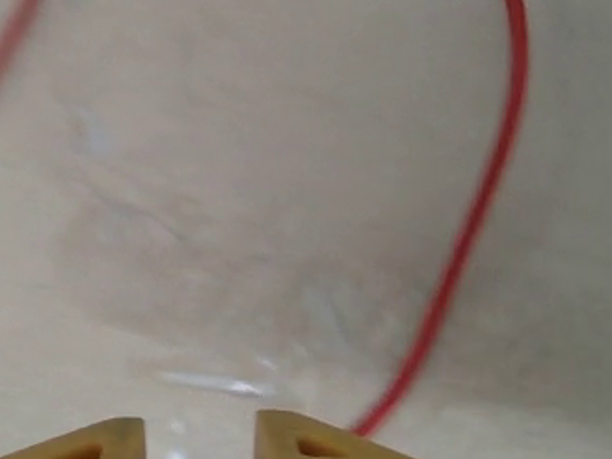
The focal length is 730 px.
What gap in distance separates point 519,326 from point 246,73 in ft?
0.249

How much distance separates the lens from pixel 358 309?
155 millimetres

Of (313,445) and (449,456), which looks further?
(449,456)

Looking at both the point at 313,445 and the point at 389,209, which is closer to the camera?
the point at 313,445

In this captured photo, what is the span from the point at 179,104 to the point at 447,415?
0.086 metres

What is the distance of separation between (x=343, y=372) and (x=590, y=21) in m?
0.084

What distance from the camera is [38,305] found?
0.554 ft

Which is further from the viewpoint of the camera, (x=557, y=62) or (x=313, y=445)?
(x=557, y=62)

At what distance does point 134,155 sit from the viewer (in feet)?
0.539

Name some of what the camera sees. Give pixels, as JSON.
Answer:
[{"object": "red cable", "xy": [510, 121]}]

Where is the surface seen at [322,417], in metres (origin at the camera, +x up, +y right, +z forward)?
(-0.039, 0.003, 0.156)

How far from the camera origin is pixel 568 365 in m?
0.148

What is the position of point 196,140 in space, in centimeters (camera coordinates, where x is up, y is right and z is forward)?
(2.0, -2.5, 16.2)

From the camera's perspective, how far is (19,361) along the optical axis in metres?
0.170

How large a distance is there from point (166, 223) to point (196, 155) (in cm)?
1.7

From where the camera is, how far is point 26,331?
169 mm

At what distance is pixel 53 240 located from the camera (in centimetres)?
16.8

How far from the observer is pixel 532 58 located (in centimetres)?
14.9
